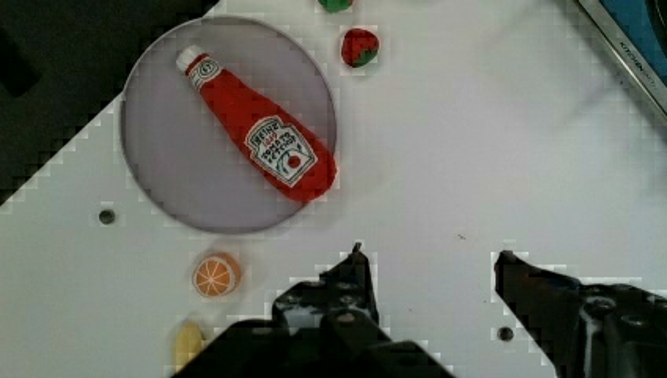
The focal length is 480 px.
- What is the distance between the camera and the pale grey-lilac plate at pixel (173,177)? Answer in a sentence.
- It's about 53.8 cm away.
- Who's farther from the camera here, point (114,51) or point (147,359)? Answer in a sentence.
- Point (114,51) is the farther one.
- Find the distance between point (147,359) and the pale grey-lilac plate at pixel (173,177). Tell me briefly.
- Close to 21.0 cm.
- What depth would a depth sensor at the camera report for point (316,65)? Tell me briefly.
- Roughly 54.3 cm from the viewpoint.
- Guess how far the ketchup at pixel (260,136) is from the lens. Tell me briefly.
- Depth: 49.6 cm.
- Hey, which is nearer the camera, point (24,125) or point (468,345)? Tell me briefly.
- Should be point (468,345).
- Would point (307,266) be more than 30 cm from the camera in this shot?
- yes
